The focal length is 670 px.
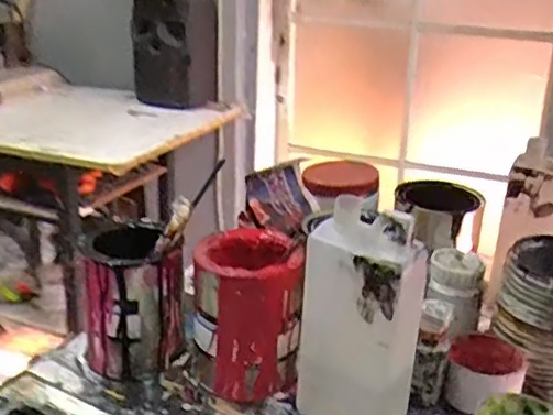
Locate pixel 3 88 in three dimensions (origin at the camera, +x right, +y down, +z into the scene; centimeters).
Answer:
(-88.1, -38.4, 216.6)

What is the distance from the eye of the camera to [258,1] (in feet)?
7.049

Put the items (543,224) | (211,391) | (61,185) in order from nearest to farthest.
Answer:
(211,391), (543,224), (61,185)

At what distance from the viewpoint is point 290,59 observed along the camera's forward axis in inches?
88.94

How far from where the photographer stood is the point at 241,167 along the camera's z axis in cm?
239.1

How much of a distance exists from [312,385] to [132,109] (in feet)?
5.055

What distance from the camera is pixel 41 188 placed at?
5.709 ft

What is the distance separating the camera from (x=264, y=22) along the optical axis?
2.191 meters

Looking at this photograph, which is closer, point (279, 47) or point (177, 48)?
point (177, 48)

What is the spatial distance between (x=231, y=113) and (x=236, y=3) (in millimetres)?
362

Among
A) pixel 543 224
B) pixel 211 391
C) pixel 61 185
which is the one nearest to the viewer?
pixel 211 391

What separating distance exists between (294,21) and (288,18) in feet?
0.077

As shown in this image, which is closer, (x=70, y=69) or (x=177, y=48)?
(x=177, y=48)

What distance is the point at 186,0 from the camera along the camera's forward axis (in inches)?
74.51

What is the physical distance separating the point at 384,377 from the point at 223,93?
5.651ft

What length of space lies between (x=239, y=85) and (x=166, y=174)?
1.295 feet

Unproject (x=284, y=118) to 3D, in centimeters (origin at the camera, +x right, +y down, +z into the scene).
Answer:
(2.7, -31.8, 238.9)

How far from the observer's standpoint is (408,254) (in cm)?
55.2

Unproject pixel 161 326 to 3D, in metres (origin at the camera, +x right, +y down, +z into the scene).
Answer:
(-0.124, 0.127, 0.718)

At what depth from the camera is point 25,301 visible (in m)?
1.937

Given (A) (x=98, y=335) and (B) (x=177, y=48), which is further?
(B) (x=177, y=48)

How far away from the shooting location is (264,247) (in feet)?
2.273

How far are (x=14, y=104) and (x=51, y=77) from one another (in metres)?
0.260
